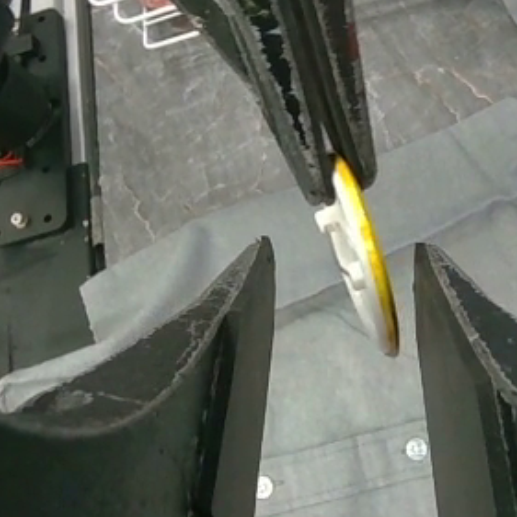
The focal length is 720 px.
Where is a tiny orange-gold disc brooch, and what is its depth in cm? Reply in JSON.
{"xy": [361, 254], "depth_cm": 13.6}
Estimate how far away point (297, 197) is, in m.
0.48
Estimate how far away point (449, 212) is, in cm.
45.4
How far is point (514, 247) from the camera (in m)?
0.44
